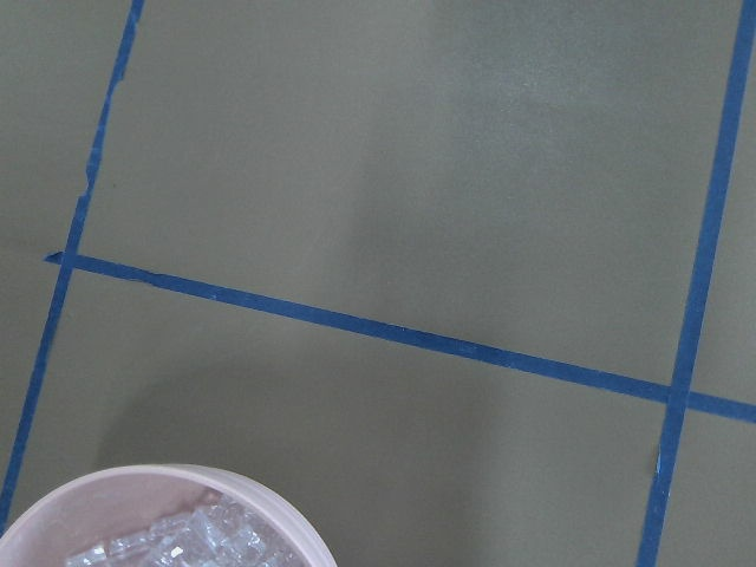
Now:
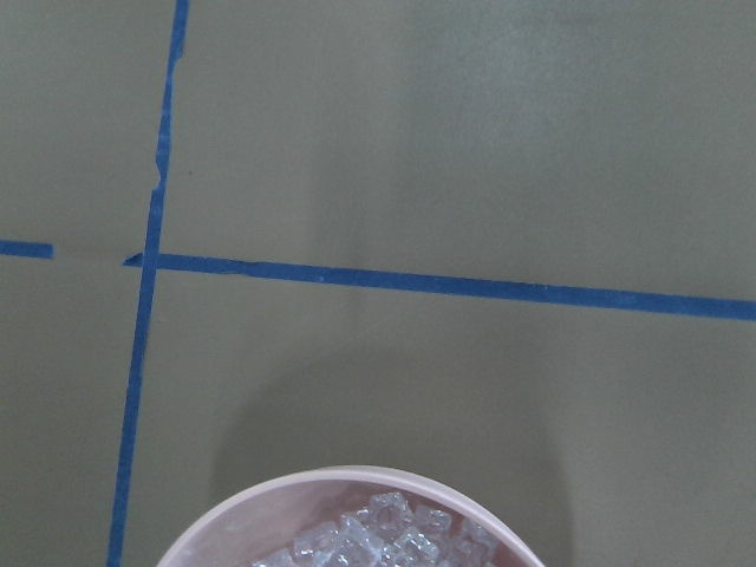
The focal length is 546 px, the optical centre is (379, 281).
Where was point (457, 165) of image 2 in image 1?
[344, 212]
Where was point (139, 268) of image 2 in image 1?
[58, 266]
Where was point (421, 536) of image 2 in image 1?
[253, 534]
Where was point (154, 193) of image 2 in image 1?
[80, 199]
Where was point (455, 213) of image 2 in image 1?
[336, 254]
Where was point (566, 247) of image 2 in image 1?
[425, 297]
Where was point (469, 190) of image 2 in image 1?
[351, 236]
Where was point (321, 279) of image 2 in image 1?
[214, 296]
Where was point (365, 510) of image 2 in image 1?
[216, 506]
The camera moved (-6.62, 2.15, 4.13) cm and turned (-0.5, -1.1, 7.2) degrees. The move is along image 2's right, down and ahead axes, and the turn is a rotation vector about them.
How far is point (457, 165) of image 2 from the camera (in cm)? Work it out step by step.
Match in image 1: (344, 212)
Lens distortion: small
Without the rotation = (344, 212) rotated by (0.5, 1.1, -7.2) degrees = (346, 212)
Parallax in x = 346 - 457 = -111 px
Pixels from centre = 346 - 379 = -33 px
Depth = (focal length * move right - pixels from centre * move ahead) / parallax = (546 * (-6.62) - (-33) * 4.13) / (-111) = (-3614.52 - (-136.29)) / (-111) = -3478.23 / (-111) = 31.3 cm
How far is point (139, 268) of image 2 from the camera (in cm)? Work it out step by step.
Match in image 1: (58, 266)
Lens distortion: small
Without the rotation = (58, 266) rotated by (0.5, 1.1, -7.2) degrees = (72, 301)
Parallax in x = 72 - 139 = -67 px
Pixels from centre = 72 - 379 = -307 px
Depth = (focal length * move right - pixels from centre * move ahead) / parallax = (546 * (-6.62) - (-307) * 4.13) / (-67) = (-3614.52 - (-1267.91)) / (-67) = -2346.61 / (-67) = 35.0 cm
